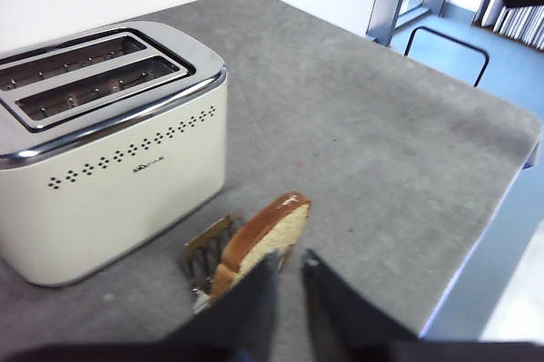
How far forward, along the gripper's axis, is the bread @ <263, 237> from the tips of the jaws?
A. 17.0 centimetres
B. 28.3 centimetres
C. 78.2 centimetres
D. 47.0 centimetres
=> A. 17.0 centimetres
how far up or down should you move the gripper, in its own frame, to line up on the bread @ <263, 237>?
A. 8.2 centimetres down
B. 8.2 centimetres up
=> A. 8.2 centimetres down
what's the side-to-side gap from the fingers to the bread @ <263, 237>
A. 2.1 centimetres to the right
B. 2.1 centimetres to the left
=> B. 2.1 centimetres to the left
